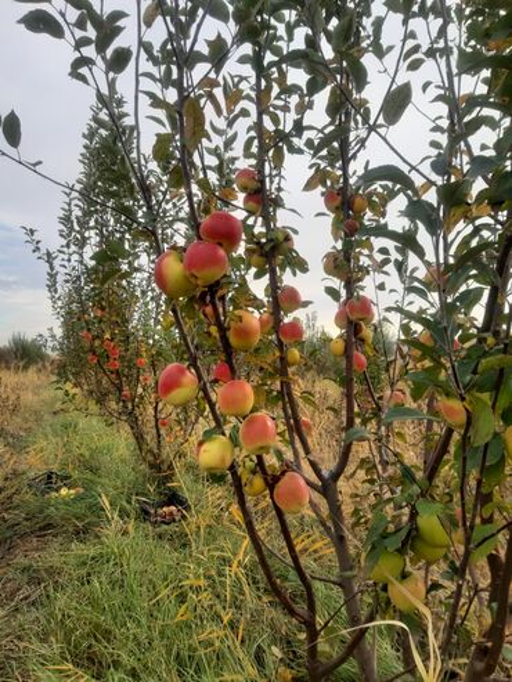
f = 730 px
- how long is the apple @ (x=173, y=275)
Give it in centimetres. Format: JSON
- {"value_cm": 7.8}
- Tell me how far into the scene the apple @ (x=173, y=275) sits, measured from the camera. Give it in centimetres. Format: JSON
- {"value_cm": 119.4}
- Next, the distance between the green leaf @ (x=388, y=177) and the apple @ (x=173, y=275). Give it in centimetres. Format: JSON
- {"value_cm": 41.1}
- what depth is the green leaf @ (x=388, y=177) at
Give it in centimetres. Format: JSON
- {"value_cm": 93.4}
